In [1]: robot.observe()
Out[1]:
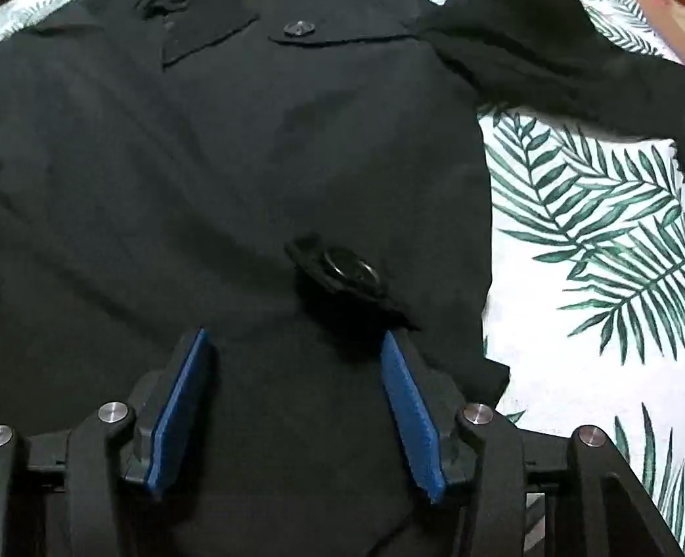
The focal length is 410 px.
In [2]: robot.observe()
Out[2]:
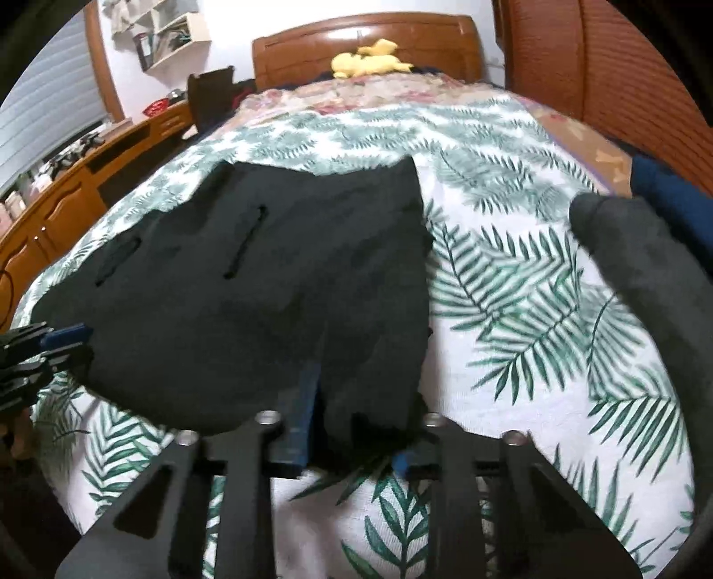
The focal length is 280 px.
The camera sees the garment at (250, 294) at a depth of 16.3 cm.
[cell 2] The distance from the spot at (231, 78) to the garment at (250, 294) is 170.6 cm.
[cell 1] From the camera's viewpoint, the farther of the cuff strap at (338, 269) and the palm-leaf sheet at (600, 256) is the palm-leaf sheet.
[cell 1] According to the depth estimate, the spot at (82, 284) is 12.5 cm from the camera.
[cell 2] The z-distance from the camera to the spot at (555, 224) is 20.6 cm.
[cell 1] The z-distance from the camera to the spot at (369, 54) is 22.3 cm.
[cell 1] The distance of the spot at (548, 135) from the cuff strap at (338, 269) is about 18.2 cm.
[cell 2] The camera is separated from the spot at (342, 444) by 9.4 cm.
